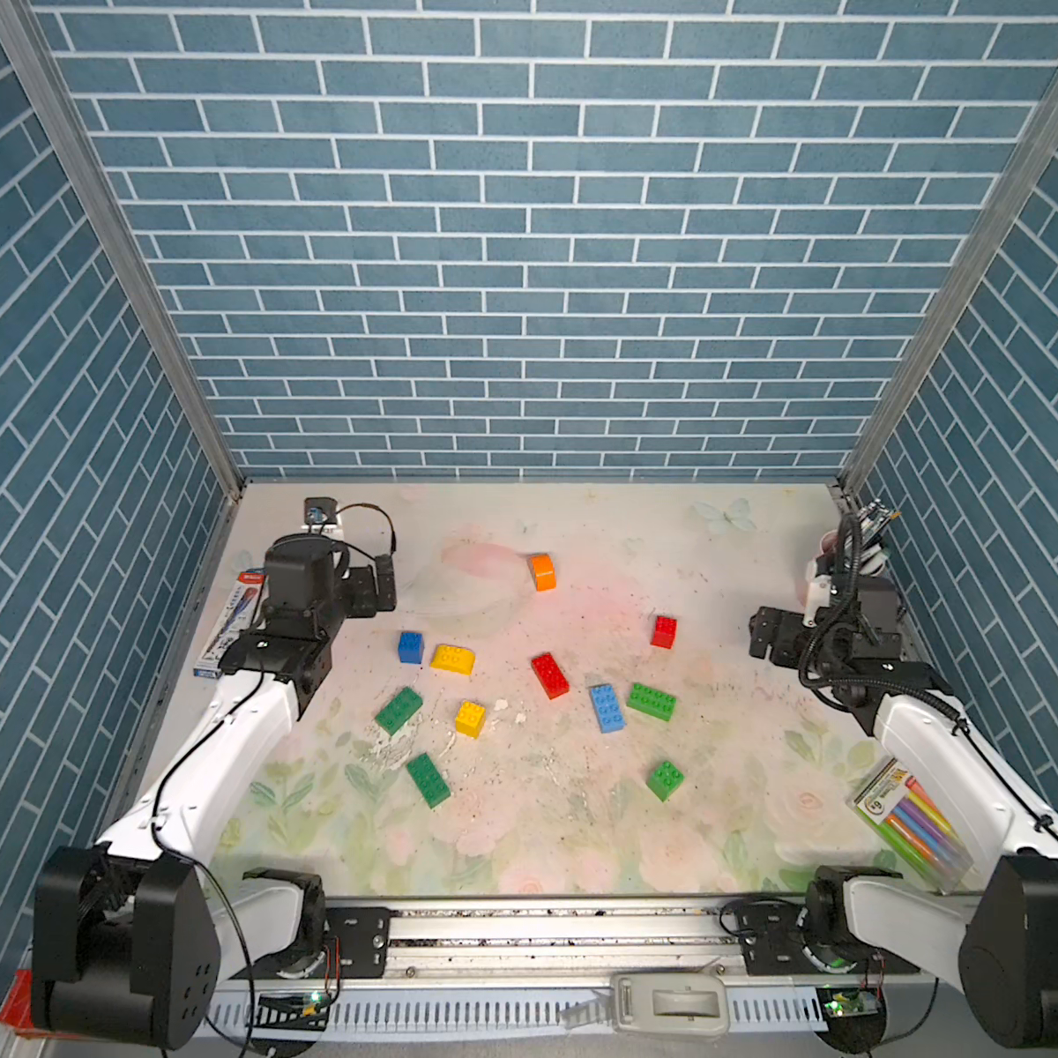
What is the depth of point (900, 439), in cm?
113.7
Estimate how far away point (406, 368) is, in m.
1.076
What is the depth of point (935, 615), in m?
1.043
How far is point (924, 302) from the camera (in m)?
0.999
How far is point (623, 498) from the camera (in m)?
1.228
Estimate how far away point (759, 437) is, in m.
1.202
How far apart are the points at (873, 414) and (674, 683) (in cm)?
62.5
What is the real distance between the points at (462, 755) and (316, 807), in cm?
20.2
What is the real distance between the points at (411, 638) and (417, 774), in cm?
19.8
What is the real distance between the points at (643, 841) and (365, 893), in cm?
35.2
